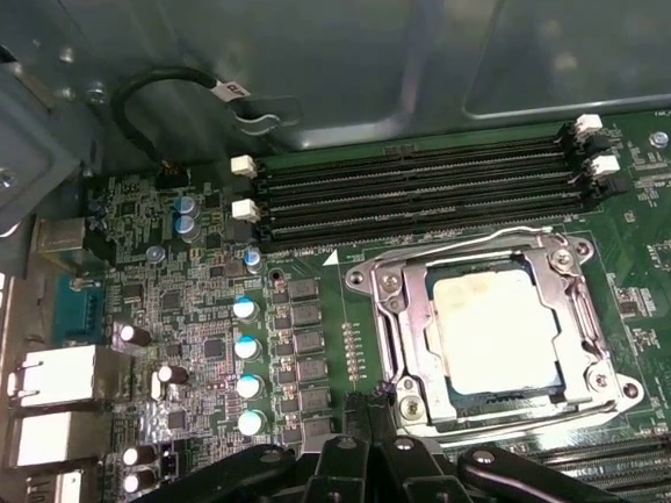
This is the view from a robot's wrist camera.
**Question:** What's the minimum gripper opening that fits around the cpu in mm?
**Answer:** 44 millimeters

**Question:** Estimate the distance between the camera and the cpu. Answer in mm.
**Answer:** 171 millimeters

